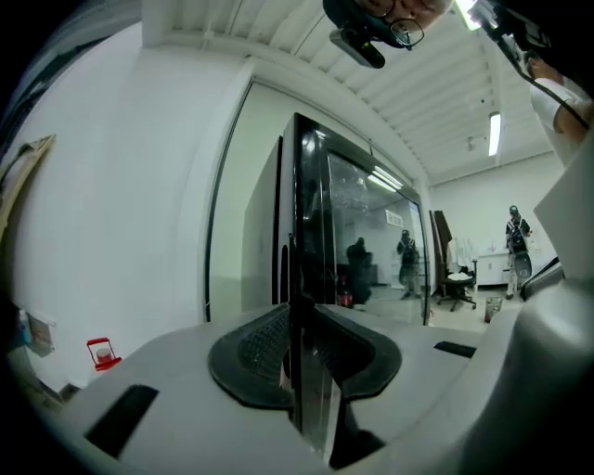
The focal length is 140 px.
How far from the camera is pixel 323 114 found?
1.437 meters

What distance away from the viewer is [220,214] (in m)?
0.742

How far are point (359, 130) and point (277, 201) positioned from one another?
7.834ft

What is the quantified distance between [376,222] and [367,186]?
0.168 feet

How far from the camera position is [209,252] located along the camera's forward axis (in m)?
0.679

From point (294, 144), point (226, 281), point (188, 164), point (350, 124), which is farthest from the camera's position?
point (350, 124)

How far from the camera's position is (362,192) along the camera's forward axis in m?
0.166

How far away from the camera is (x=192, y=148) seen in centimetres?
55.9

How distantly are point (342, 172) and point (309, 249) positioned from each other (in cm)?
10.4

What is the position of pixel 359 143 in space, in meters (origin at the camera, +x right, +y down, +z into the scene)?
(0.903, -1.401, 1.767)

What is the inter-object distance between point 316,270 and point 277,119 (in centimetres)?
148.1

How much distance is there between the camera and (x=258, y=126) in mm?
953

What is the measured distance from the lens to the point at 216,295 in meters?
0.671

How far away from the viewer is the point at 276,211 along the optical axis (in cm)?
13.5

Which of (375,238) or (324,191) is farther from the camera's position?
(375,238)

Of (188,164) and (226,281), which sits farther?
(226,281)

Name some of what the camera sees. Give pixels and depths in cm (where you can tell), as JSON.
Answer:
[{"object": "fridge door", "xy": [320, 224], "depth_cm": 12.7}, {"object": "red-capped water jug", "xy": [103, 353]}]

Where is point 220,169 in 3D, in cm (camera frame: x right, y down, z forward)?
(-48.9, -42.4, 75.9)
